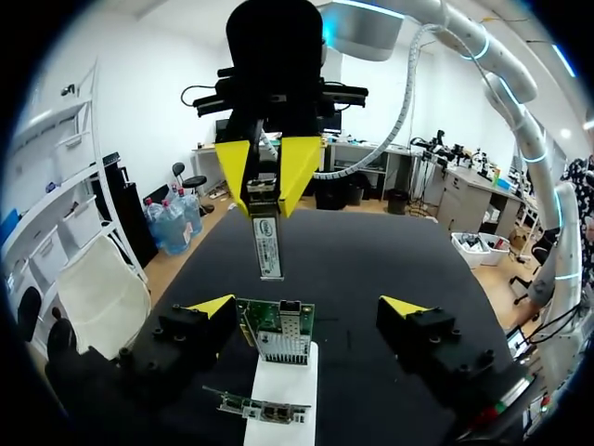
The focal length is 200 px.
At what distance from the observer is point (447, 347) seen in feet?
0.16

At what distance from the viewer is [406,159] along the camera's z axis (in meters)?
2.31

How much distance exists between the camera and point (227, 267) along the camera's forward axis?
37.4 centimetres

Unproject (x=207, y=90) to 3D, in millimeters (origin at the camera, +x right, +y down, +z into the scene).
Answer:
(-1505, -2084, 2158)

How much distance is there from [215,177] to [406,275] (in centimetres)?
318.9

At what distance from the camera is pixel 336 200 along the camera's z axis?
227.0cm

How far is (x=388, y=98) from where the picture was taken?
2.11 metres

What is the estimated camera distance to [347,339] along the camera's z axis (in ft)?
0.82

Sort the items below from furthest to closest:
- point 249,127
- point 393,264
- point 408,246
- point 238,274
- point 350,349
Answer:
1. point 408,246
2. point 393,264
3. point 238,274
4. point 350,349
5. point 249,127

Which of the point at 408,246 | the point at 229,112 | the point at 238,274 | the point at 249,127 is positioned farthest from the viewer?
the point at 229,112

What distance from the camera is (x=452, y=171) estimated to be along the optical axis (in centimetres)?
146.3

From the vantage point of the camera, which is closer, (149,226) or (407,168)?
(149,226)

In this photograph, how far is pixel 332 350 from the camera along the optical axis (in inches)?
9.23

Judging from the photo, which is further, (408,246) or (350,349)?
(408,246)

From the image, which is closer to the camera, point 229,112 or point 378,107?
point 378,107

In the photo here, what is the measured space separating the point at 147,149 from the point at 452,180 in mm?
3171

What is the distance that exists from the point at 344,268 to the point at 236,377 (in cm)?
28.3

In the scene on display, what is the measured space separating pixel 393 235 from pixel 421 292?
19.9 cm

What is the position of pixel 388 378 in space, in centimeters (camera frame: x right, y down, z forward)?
(11.1, 20.5, 18.8)

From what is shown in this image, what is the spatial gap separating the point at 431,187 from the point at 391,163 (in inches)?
27.93

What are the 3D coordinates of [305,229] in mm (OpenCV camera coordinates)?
(-1, 7, 501)

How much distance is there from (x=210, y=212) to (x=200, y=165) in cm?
82.8

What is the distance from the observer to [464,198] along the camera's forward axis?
4.346 feet
